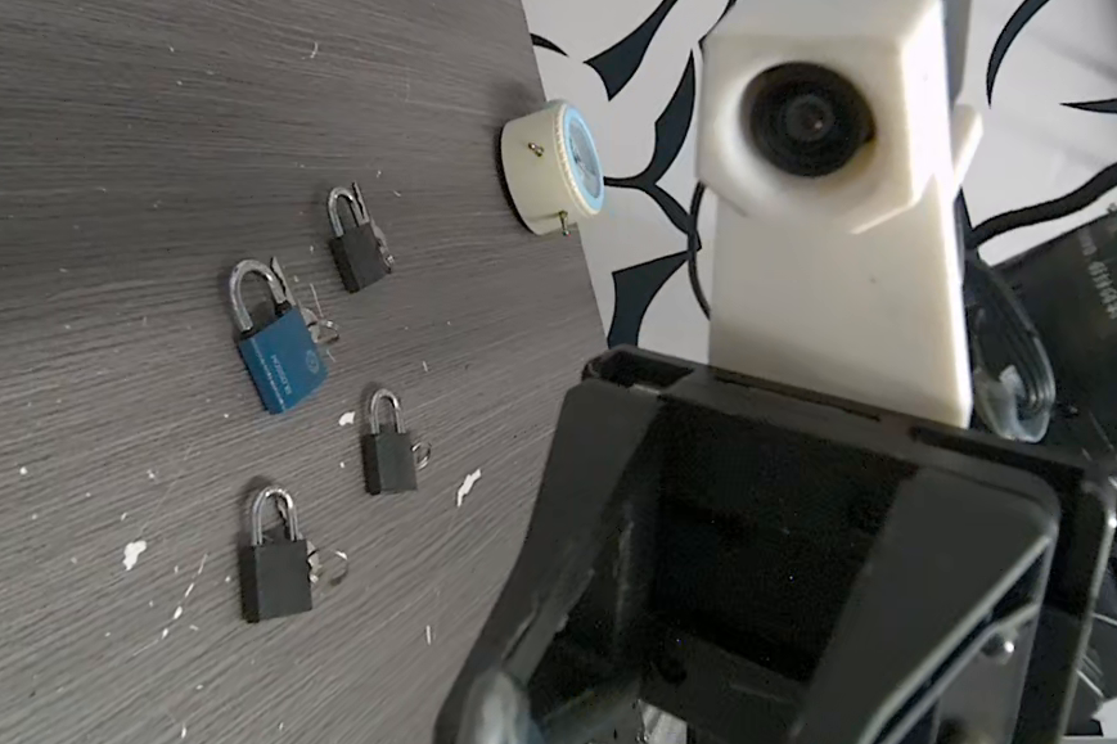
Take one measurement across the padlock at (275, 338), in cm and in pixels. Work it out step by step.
Physical size ≈ 6.6 cm
Edges: (241, 261), (302, 400)
Size in pixels = √((302 − 241)² + (400 − 261)²) = 152 px
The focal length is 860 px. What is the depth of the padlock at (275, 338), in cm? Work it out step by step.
Depth = focal length × physical size / size in pixels = 860 × 6.6 / 152 = 37.3 cm
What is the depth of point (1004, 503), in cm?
13.8
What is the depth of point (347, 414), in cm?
43.1
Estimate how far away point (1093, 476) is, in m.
0.15
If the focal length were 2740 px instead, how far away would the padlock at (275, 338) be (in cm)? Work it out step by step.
Depth = focal length × physical size / size in pixels = 2740 × 6.6 / 152 = 119.0 cm
